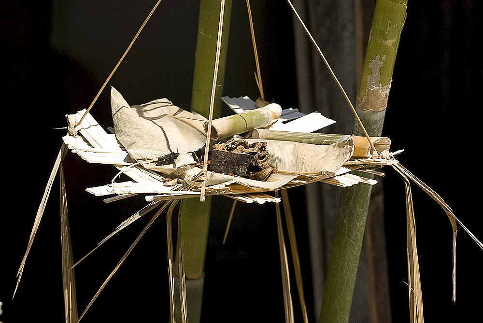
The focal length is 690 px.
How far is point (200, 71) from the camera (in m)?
0.970
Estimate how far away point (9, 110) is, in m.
1.085
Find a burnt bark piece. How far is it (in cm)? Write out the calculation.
Location: (239, 158)
Endpoints: (210, 159), (269, 157)
Apparent span = √((269 − 210)² + (159 − 157)²) = 59 px
Actual span ≈ 7.1 cm
Distance = focal length × actual span ÷ apparent span = 690 × 7.1 ÷ 59 = 83.0 cm
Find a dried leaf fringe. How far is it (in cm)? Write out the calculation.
Location: (41, 211)
Endpoints: (12, 297), (63, 143)
Apparent span = √((63 − 12)² + (297 − 143)²) = 162 px
Actual span ≈ 19.9 cm
Distance = focal length × actual span ÷ apparent span = 690 × 19.9 ÷ 162 = 84.8 cm
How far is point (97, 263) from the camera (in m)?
1.221
